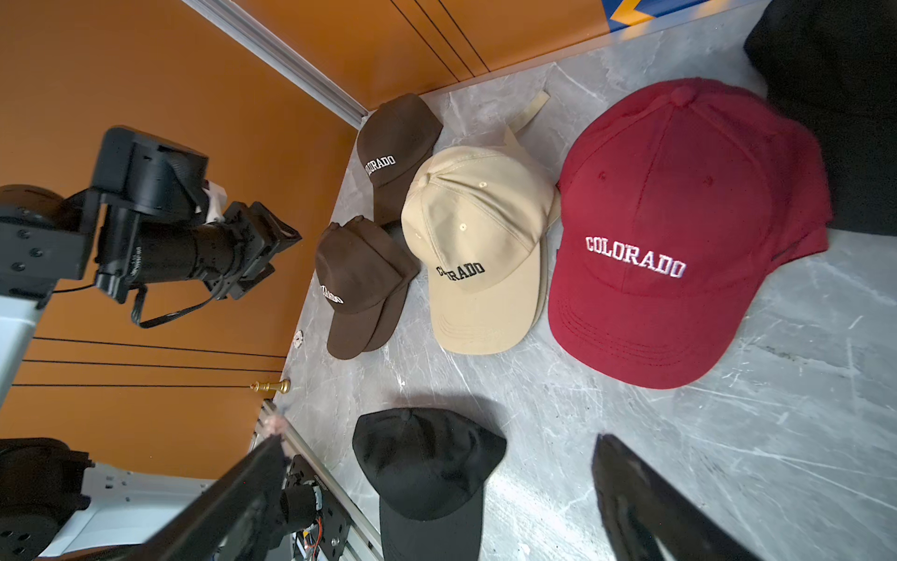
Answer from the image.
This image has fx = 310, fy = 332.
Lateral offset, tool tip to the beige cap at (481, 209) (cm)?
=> 4.6 cm right
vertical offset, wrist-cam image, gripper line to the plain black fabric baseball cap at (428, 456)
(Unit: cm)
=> 24.6 cm down
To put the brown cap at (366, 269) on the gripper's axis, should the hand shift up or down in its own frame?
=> down
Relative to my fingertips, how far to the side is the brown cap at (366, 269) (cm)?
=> 11.6 cm left
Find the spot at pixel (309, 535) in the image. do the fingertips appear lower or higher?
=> higher
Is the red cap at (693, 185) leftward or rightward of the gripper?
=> right
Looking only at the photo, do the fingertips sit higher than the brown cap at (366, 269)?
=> no
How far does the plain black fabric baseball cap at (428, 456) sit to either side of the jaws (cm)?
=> 1.4 cm left
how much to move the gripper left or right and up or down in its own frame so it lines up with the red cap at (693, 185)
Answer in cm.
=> 18.1 cm right and 4.0 cm up
